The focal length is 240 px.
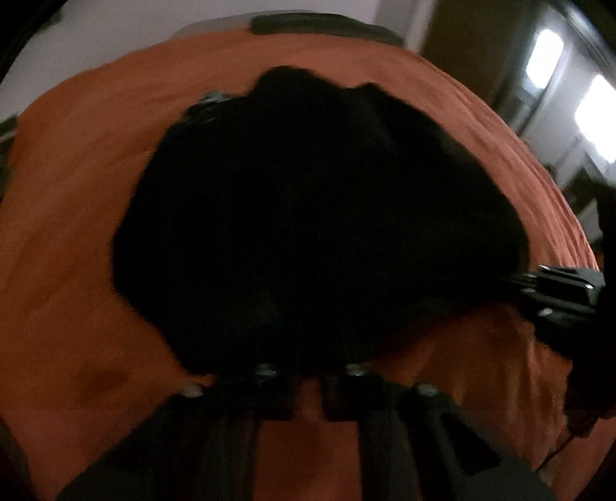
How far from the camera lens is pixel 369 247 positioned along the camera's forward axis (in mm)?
121

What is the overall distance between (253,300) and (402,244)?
83mm

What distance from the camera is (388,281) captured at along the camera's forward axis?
0.114 metres

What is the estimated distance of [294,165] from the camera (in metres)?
0.133

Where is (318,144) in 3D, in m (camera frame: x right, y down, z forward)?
(0.008, -0.073, 0.138)

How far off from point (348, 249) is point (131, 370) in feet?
0.541

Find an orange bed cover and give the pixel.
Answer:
(77, 215)

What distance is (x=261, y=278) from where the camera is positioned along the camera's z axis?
4.49 inches

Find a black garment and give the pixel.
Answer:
(316, 223)

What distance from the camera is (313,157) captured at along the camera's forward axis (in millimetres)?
135

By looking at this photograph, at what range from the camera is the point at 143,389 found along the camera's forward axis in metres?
0.114

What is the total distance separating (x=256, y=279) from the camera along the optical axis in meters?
0.114

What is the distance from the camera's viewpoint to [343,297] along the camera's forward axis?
0.367 feet

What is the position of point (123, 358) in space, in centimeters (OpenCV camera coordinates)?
(-12.9, 7.0, 12.0)

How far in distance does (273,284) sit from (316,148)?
88 millimetres
